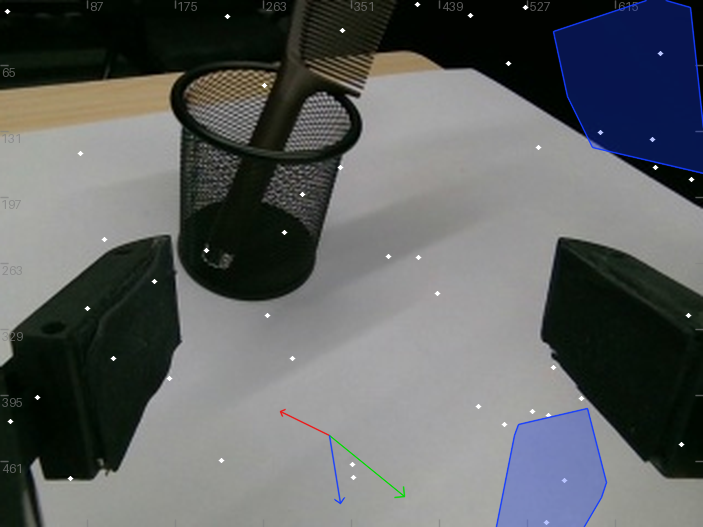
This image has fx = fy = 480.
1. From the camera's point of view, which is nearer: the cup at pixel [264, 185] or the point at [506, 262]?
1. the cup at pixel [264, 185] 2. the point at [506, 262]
1.
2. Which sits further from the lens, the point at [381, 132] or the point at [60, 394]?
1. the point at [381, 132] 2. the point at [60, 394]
1.
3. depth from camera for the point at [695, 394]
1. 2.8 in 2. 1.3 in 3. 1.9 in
1.
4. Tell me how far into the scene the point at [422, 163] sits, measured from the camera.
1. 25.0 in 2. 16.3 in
2.
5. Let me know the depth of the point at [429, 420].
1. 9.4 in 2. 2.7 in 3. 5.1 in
1.
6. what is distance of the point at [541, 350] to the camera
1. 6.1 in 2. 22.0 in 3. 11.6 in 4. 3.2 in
3.
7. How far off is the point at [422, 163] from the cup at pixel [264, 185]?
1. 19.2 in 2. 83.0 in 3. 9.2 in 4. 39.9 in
3.
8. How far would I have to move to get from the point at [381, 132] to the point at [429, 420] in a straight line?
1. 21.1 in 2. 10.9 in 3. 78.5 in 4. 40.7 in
2.
